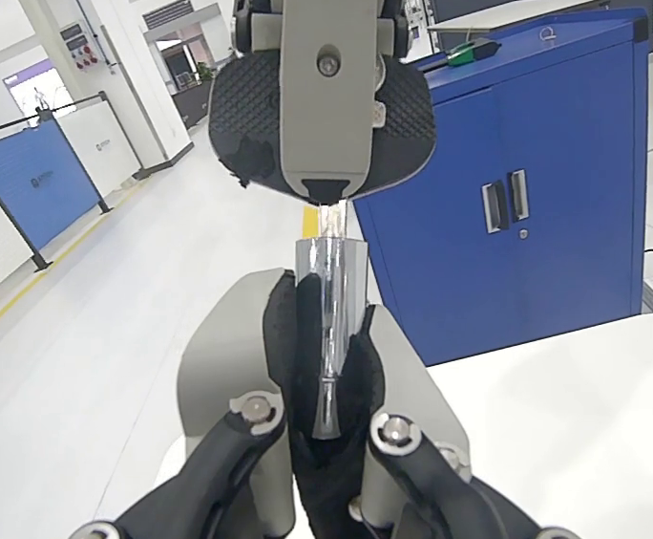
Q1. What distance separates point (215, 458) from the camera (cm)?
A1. 8.2 cm.

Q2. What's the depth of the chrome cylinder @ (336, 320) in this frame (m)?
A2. 0.115 m.

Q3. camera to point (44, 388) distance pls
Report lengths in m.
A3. 2.072 m.

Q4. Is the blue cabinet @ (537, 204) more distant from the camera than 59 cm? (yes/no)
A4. Yes.

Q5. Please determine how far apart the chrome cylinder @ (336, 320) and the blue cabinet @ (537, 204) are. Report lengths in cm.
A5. 99.9 cm.

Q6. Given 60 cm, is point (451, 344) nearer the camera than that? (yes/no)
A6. No.

